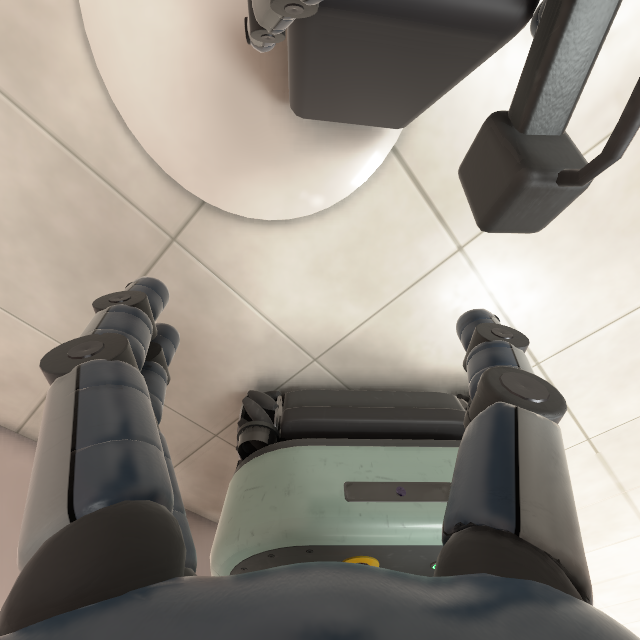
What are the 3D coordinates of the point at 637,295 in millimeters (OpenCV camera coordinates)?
(527, -41, 451)

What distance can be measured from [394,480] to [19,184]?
2.043 ft

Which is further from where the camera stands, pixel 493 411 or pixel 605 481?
pixel 605 481

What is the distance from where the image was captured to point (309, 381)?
52.8 cm

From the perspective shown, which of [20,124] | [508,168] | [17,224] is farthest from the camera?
[17,224]

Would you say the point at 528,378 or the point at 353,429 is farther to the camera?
the point at 353,429

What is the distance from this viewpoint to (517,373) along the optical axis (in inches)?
3.19

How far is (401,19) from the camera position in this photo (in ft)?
0.451

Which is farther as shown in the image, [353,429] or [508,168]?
[353,429]

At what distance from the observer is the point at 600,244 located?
0.409 meters

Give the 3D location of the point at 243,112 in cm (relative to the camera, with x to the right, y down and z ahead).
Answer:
(-8.6, -23.3, 30.4)

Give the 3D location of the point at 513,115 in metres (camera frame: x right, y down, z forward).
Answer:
(0.045, -0.047, 0.063)

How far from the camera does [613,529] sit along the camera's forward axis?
0.830 meters

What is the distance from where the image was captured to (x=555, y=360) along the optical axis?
51.3cm

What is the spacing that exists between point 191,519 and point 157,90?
36.09 inches

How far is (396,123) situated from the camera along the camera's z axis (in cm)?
27.2

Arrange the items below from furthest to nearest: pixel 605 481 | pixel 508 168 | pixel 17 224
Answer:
1. pixel 605 481
2. pixel 17 224
3. pixel 508 168

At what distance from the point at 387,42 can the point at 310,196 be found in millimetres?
206

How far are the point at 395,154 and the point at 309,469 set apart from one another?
0.422 m

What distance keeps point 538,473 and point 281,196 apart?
0.364 m

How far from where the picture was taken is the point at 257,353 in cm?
49.4

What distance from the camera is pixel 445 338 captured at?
1.592ft

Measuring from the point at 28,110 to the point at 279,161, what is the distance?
30.1 cm
